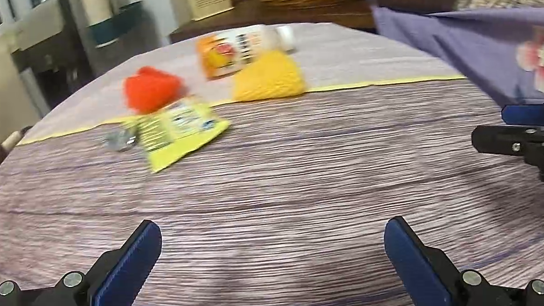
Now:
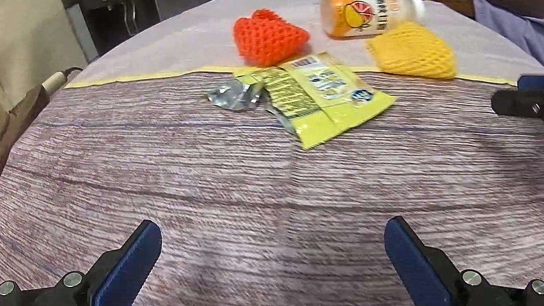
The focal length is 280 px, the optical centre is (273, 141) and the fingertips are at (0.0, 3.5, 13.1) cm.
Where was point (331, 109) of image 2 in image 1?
[182, 140]
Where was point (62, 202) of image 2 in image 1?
[11, 227]
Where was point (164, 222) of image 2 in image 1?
[65, 231]
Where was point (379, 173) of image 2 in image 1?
[202, 184]
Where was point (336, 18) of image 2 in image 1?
[205, 62]
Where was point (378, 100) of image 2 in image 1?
[219, 127]
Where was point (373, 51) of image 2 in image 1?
[234, 84]
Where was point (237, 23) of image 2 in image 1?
[126, 82]
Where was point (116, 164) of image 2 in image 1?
[44, 197]
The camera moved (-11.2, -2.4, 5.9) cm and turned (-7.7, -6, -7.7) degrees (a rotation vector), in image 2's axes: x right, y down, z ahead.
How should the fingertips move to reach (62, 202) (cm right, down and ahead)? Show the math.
Same point in image 1: (11, 227)
Lens distortion: too large to triangulate
Estimated depth ≈ 19.1 cm
Right of the camera ≈ -18.6 cm
Down from the camera ≈ 5.4 cm
From the fingertips = (right, down, depth) - fingertips = (-18.6, 5.4, 19.1) - (0.0, 3.5, 13.1) = (-18.6, 1.9, 6.0) cm
Between the fingers? no
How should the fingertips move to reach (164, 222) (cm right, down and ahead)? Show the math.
Same point in image 1: (65, 231)
Lens distortion: too large to triangulate
Estimated depth ≈ 17.4 cm
Right of the camera ≈ -7.4 cm
Down from the camera ≈ 5.5 cm
From the fingertips = (right, down, depth) - fingertips = (-7.4, 5.5, 17.4) - (0.0, 3.5, 13.1) = (-7.4, 2.0, 4.3) cm
Between the fingers? no
